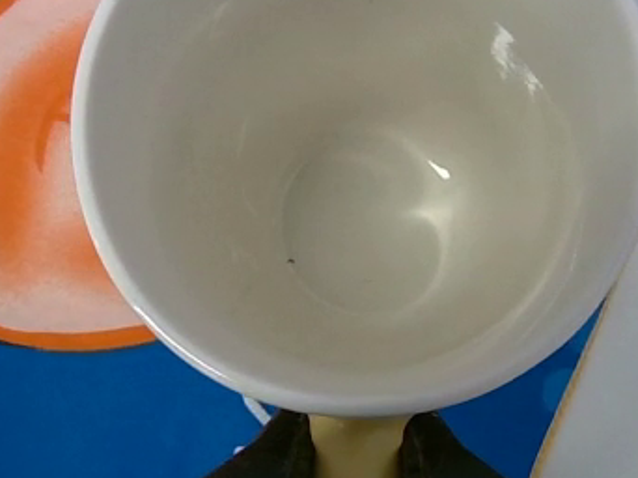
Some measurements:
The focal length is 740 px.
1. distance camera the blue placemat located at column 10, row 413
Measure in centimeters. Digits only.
23.2
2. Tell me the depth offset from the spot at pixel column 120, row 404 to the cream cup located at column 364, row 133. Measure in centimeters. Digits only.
-7.6
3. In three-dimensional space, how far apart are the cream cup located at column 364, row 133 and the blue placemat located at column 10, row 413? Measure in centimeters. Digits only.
15.3
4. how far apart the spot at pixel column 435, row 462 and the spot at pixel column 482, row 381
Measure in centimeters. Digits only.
1.3
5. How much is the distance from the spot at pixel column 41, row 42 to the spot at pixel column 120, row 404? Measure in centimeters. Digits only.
12.1
